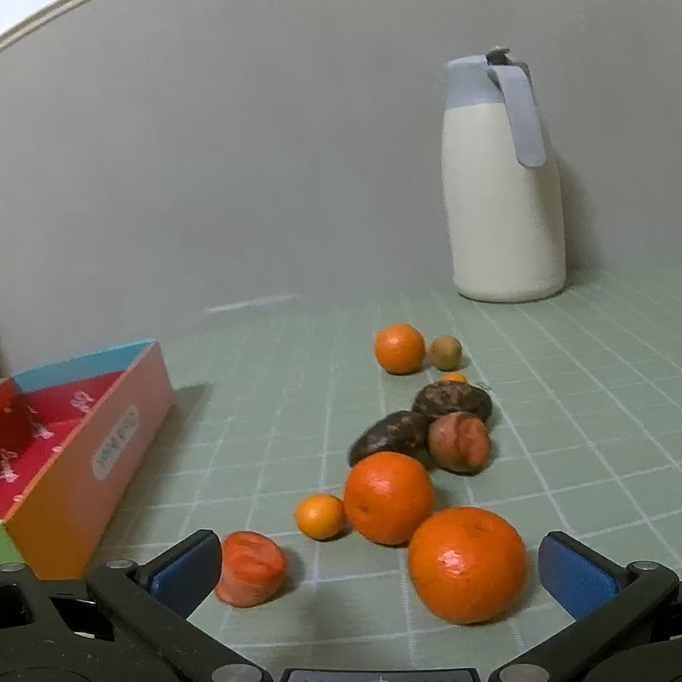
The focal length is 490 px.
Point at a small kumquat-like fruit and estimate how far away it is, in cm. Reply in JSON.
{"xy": [321, 517], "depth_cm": 21.8}
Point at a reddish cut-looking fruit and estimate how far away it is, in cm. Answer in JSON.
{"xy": [251, 567], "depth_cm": 18.8}
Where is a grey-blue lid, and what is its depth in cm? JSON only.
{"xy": [469, 85], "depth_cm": 41.0}
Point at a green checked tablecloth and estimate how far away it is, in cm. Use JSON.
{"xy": [677, 384], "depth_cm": 30.4}
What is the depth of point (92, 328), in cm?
63.6
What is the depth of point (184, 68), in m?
0.482
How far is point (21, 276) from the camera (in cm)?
59.3
